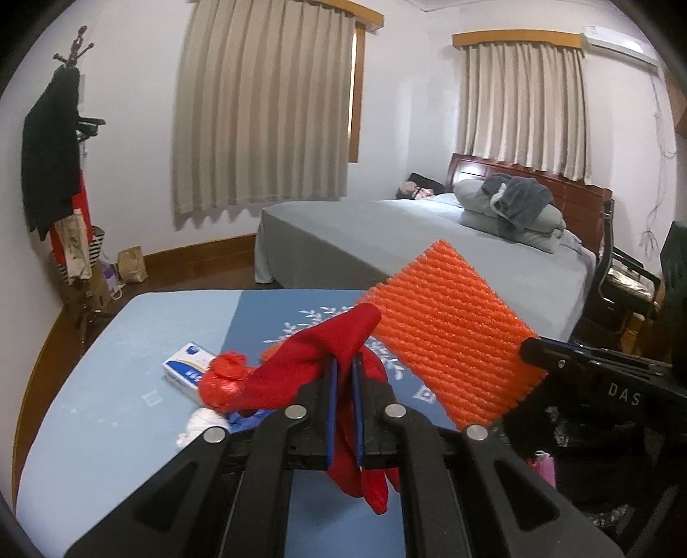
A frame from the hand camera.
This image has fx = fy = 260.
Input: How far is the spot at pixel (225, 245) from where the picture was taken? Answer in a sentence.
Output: The distance between the lens and the spot at pixel (225, 245) is 1.98 metres.
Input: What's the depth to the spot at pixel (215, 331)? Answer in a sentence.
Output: Measured from the camera, the spot at pixel (215, 331) is 0.38 metres away.
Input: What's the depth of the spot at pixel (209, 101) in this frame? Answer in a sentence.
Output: From where the picture was taken, the spot at pixel (209, 101) is about 1.35 metres away.
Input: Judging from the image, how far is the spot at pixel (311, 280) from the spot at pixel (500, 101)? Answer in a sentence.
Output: A string stretched from the spot at pixel (311, 280) to the spot at pixel (500, 101) would measure 2.54 metres.
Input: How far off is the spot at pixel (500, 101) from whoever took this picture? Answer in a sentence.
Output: The estimated depth of the spot at pixel (500, 101) from the camera is 1.73 metres.
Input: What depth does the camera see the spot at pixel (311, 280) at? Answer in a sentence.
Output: The spot at pixel (311, 280) has a depth from the camera of 1.23 metres.
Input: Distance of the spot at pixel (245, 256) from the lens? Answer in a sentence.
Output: The estimated depth of the spot at pixel (245, 256) from the camera is 2.08 metres.
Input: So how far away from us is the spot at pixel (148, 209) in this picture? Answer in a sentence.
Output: The spot at pixel (148, 209) has a depth from the camera of 1.51 metres.
